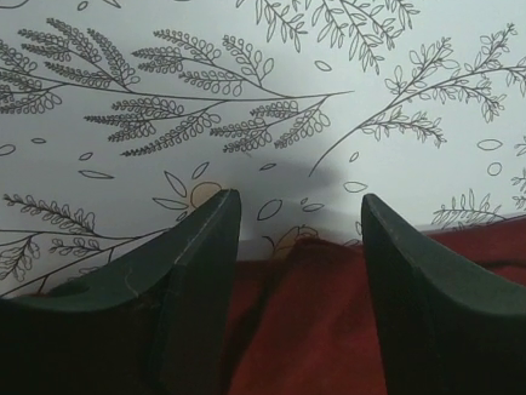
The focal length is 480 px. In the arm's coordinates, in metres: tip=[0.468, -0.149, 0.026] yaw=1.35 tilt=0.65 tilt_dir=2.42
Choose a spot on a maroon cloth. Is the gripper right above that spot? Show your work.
Maroon cloth: pixel (303, 370)
Where the gripper would land: (287, 190)
Offset right in the image ≈ 0.002 m
Offset up in the image ≈ -0.065 m
Image right, in the arm's axes = (cos(yaw), sin(yaw)) = (cos(1.35), sin(1.35)) = (0.219, 0.976)
Image up, in the arm's axes = (-sin(yaw), cos(yaw)) = (-0.976, 0.219)
Move = offset right · image right + offset up · image up = 0.002 · (0.219, 0.976) + (-0.065) · (-0.976, 0.219) = (0.064, -0.012) m
Target = tip + move = (0.468, -0.149) + (0.064, -0.012) = (0.532, -0.161) m
Distance to move = √(0.064² + (-0.012)²) = 0.065 m
Lined up (within 0.02 m)? 0.065 ≥ 0.02, so no
